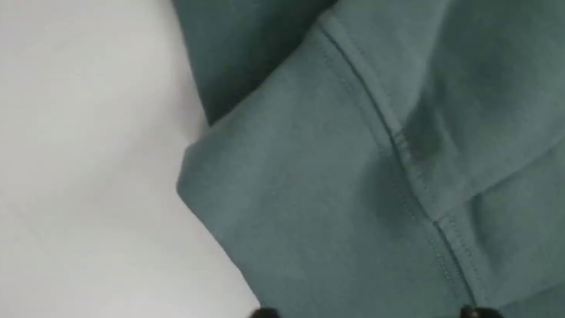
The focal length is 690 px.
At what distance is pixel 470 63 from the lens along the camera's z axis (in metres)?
0.183

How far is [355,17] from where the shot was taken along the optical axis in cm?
18.3

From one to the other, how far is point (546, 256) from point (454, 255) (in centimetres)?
2.7

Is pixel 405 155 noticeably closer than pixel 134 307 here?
Yes

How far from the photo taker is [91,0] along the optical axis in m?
0.192

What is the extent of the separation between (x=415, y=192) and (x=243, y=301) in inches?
2.49

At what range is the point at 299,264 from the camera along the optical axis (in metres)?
0.203

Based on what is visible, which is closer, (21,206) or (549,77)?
(549,77)

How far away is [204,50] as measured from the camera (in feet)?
0.628

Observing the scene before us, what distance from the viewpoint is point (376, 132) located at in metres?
0.191

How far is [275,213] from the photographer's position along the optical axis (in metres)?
0.200

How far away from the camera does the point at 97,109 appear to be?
20.0 centimetres

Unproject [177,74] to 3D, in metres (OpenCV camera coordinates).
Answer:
(-0.028, -0.023, 0.194)

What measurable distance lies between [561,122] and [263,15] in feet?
0.283

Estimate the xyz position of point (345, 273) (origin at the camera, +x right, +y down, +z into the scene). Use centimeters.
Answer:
(1.9, 3.4, 20.2)

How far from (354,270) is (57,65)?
100 millimetres

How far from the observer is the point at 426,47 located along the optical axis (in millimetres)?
183

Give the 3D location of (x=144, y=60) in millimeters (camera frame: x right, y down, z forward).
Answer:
(-37, -27, 195)

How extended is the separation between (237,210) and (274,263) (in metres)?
0.020

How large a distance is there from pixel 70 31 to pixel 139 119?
0.094 ft

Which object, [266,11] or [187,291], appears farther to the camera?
[187,291]
